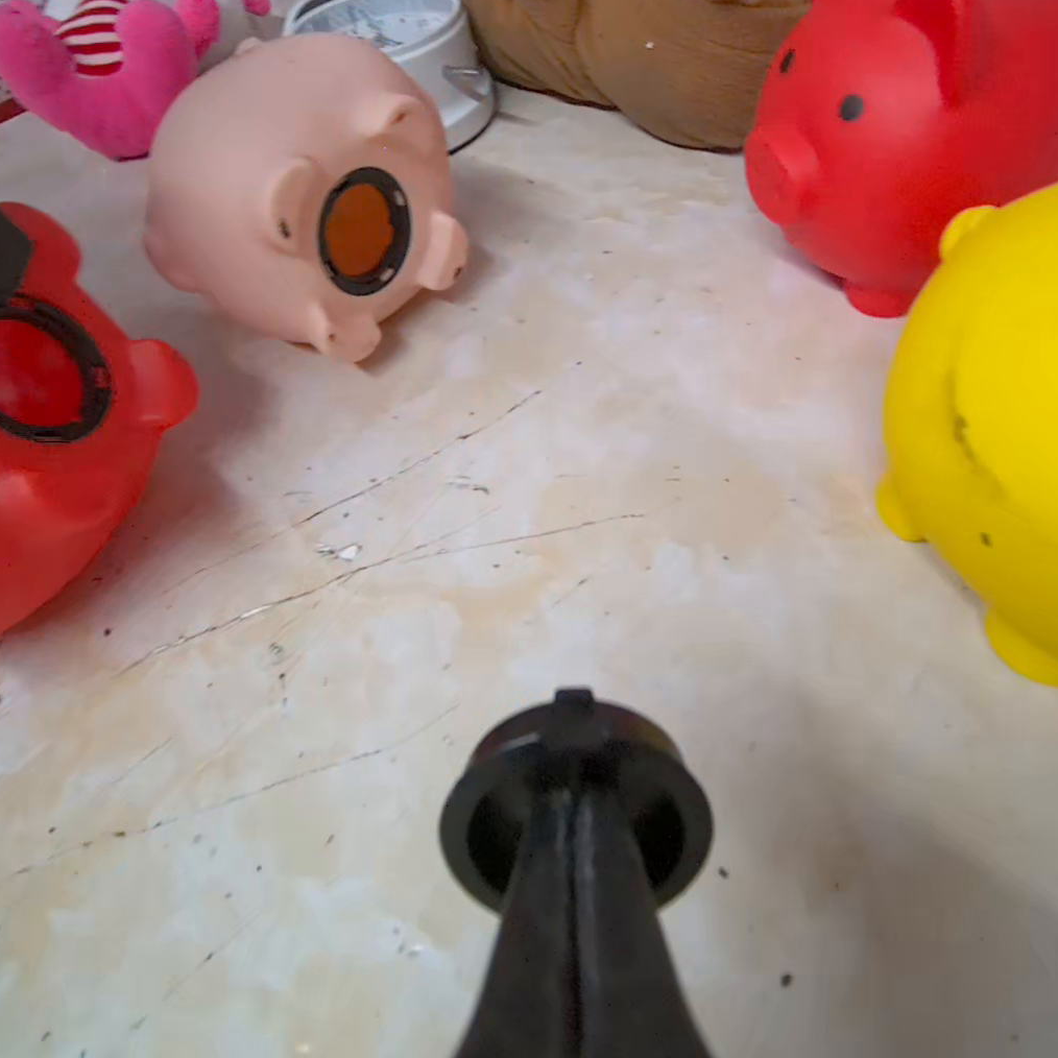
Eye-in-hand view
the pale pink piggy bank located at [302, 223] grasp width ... 4.4 in
